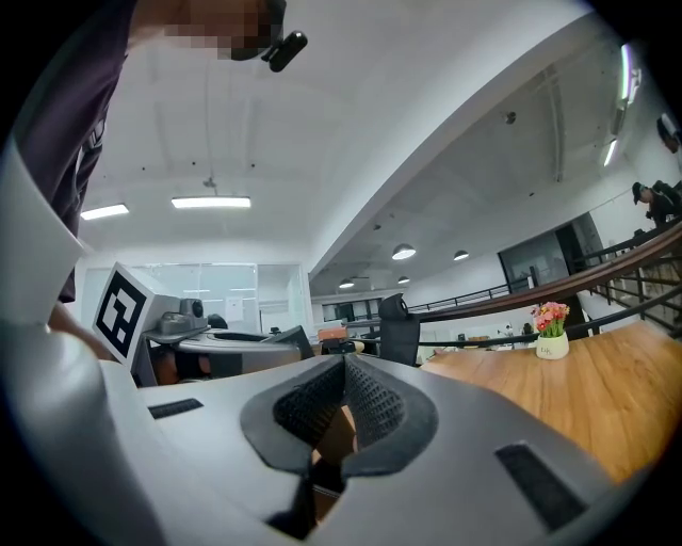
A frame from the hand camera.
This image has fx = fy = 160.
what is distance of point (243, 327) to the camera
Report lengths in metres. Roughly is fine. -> I'd estimate 2.79 metres.
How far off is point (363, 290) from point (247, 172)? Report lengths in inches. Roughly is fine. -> Roughly 203 inches.
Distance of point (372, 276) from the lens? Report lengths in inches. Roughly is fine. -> 248 inches or so.
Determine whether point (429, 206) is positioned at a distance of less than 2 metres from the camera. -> no
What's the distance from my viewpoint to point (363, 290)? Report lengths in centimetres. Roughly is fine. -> Close to 613 centimetres.
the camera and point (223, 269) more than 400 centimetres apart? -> no
